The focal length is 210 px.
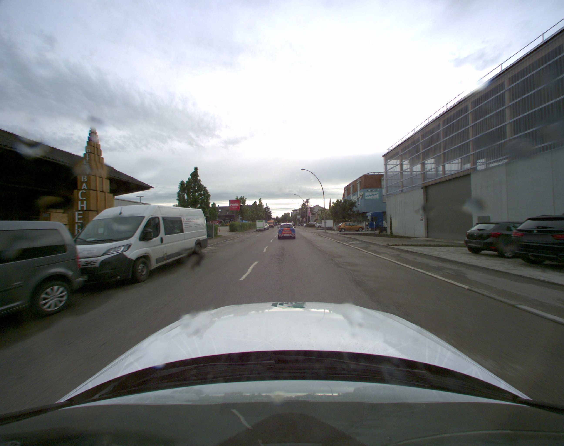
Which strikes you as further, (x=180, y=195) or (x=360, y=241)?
(x=180, y=195)

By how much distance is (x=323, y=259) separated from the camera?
8.77m

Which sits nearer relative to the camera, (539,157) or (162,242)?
(162,242)

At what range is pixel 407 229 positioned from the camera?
28.4 meters

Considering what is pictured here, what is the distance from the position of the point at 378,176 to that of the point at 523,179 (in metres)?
30.3

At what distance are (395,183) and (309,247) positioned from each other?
2408 centimetres

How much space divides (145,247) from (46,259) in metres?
2.50

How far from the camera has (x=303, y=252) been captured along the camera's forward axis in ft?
35.0

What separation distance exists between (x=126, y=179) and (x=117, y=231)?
12765mm

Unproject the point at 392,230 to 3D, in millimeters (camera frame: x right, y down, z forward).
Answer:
(16229, 1279, 32092)

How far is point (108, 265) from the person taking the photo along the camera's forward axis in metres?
5.51

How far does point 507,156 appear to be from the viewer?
15335 millimetres

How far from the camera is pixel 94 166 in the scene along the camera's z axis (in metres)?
10.3

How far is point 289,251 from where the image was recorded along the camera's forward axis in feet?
37.2

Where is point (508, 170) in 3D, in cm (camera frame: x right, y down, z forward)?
(1627, -368, 1546)

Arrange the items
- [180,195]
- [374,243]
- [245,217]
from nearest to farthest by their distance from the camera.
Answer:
[374,243]
[180,195]
[245,217]

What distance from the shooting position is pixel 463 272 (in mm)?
6033

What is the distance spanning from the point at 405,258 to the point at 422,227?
20.1 m

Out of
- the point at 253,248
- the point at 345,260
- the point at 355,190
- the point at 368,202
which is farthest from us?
the point at 355,190

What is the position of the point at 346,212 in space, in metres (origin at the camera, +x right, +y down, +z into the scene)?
(12.79, -2.06, 44.84)

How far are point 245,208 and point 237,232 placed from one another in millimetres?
9735

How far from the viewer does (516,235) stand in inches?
285

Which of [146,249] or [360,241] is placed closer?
[146,249]
